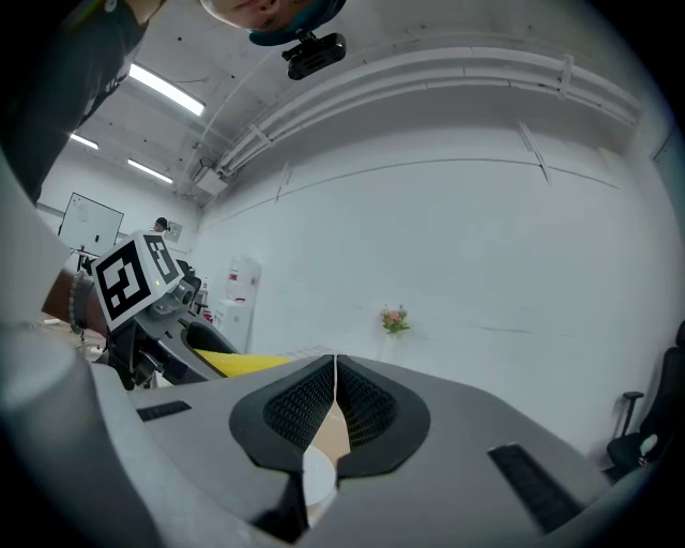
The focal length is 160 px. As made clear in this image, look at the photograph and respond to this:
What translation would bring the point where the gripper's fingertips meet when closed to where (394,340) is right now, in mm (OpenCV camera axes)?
(281, 284, 659)

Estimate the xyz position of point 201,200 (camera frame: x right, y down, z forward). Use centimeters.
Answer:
(-390.5, -208.5, 349.1)

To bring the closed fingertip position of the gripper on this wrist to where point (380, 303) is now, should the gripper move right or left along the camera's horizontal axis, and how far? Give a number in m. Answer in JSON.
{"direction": "right", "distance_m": 0.230}

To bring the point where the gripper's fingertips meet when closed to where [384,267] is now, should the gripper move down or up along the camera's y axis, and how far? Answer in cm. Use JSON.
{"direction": "up", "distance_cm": 9.6}

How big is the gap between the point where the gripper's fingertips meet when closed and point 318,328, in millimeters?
995

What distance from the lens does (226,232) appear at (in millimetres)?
2252

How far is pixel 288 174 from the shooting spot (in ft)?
5.477

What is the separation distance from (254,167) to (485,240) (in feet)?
11.020

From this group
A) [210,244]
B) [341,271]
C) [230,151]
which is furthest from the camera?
[210,244]

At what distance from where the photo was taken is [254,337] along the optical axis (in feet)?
4.478

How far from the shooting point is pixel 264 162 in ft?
7.167

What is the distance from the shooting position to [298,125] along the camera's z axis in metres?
1.229

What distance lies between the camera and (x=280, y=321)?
1.227 m

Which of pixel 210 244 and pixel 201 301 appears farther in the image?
pixel 210 244

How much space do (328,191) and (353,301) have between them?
3.072 ft

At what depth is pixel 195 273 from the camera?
292.6cm

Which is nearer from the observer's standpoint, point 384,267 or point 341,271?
point 384,267

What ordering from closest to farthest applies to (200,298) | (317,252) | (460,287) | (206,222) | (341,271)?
(460,287) → (341,271) → (317,252) → (200,298) → (206,222)

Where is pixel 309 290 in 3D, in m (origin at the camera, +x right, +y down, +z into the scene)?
(-0.220, 0.115, 1.142)

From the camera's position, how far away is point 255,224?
1.782 m

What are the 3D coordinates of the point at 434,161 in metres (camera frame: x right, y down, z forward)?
(0.626, -0.761, 0.863)

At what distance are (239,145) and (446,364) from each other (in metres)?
2.832

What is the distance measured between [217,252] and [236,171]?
1.688m

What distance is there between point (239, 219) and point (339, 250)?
1.899 meters

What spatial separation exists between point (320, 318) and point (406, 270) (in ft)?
2.027

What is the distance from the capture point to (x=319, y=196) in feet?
4.282

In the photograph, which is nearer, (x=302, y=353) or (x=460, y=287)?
(x=460, y=287)
